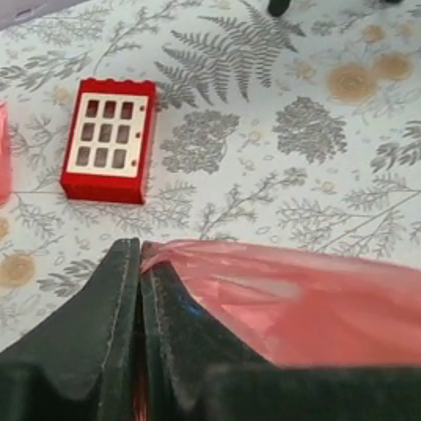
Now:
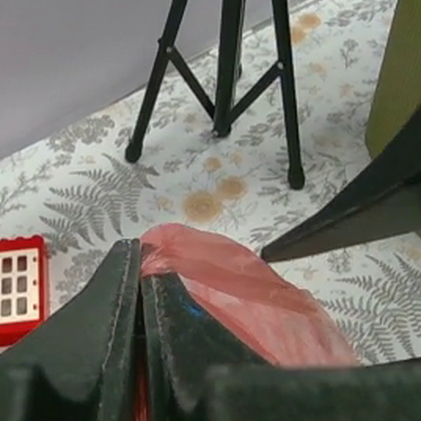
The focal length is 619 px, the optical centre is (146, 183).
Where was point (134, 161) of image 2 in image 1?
[278, 14]
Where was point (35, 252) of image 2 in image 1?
[143, 100]
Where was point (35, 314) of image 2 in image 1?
[132, 172]
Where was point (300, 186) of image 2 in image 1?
out of view
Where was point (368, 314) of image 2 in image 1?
out of view
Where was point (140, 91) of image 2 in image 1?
out of view
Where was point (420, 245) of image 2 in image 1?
out of view
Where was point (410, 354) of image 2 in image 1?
out of view
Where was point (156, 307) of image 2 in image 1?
on the gripper
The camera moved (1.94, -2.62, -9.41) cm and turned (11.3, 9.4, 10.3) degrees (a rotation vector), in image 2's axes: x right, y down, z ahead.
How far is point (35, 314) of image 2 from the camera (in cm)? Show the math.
Match in image 1: (132, 172)
Lens distortion: small
With the camera's turn undone = (132, 172) rotated by (-11.3, -9.4, -10.3) degrees = (38, 308)
Disparity in y = 308 − 314 = -6 px, too small to triangulate
Depth by eye ≈ 55.1 cm
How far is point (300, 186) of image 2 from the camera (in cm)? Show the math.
Match in image 1: out of view, so can't triangulate
Depth by eye ≈ 65.4 cm
